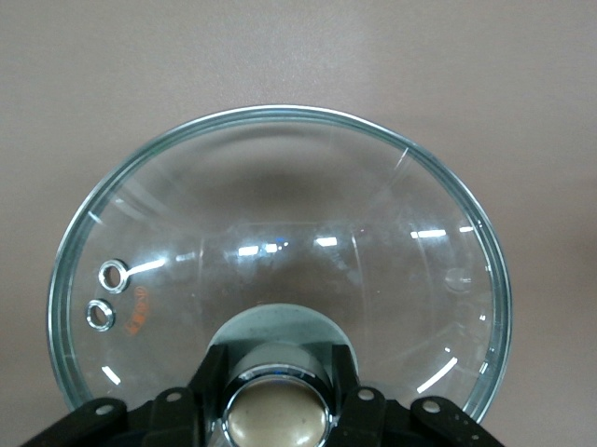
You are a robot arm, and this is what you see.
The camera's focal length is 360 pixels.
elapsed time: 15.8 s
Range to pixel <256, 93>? 21.3 cm.
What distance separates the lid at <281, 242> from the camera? 23.1 cm.
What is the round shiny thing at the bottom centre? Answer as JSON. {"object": "lid knob"}
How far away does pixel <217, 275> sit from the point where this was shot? 23.2 cm.
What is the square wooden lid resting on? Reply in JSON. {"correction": "the lid is round and made of clear glass, not square or wooden", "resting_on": "a plain beige-brown surface"}
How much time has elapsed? 15.8 s have elapsed.
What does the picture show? A clear round glass lid with a shiny knob lies on a plain beige-brown surface, with black gripper parts at the bottom edge.
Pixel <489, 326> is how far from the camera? 23.4 cm.
